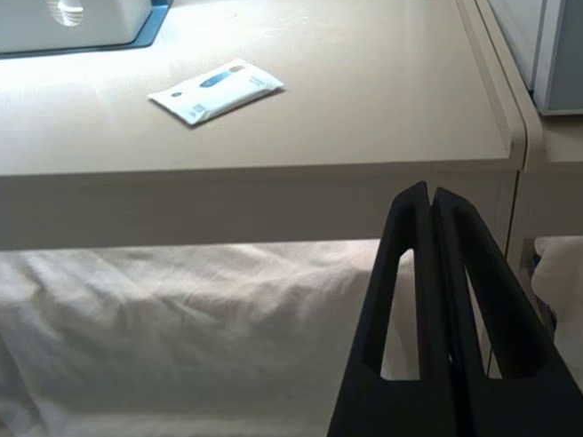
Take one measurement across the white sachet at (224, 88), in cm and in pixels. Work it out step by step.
True size ≈ 12.1 cm
Edge pixels: (169, 111), (265, 72)
Size in the image = √((265 − 169)² + (111 − 72)²) = 104 px
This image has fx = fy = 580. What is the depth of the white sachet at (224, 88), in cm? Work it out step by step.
Distance from the camera = focal length × true size / size in the image = 580 × 12.1 / 104 = 67.5 cm
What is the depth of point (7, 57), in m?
0.767
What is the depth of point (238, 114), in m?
0.627
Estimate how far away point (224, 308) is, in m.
0.854
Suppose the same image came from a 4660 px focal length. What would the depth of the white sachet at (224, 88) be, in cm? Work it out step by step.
Distance from the camera = focal length × true size / size in the image = 4660 × 12.1 / 104 = 542.2 cm
